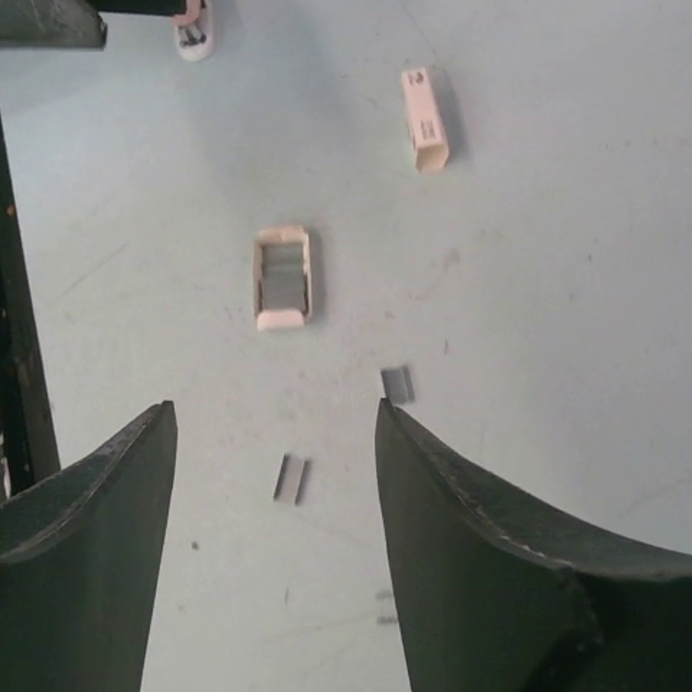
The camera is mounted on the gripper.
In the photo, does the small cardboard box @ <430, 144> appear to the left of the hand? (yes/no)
no
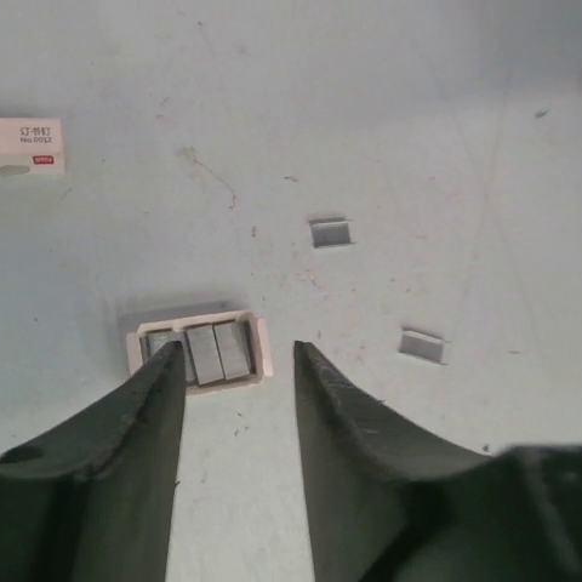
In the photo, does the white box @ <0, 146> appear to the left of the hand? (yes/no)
yes
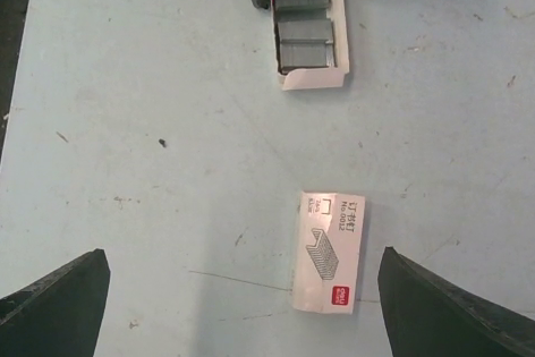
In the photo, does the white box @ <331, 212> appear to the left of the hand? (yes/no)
no
